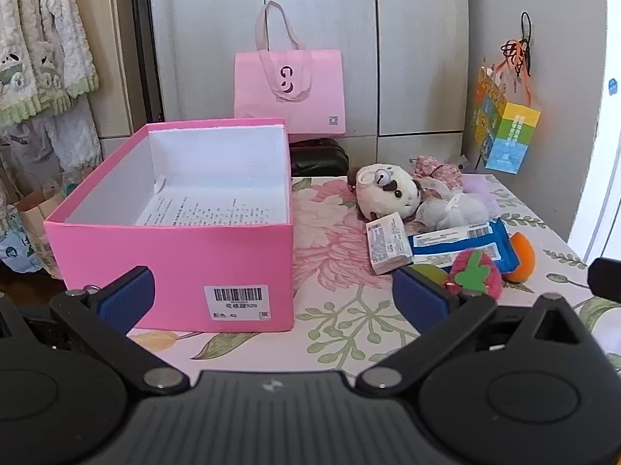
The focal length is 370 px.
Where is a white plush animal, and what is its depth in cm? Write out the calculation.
Position in the image: (386, 189)
Edges: (355, 193), (419, 190)
Size in pixels = √((419 - 355)² + (193 - 190)²) = 64 px
Physical size ≈ 7.9 cm
Distance = focal length · physical size / size in pixels = 370 · 7.9 / 64 = 45.7 cm
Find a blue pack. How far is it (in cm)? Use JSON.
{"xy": [439, 247], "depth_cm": 36.2}
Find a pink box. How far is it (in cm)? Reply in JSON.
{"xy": [192, 200], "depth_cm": 52.7}
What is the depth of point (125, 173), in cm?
44.1
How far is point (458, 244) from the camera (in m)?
0.353
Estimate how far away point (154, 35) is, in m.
1.069
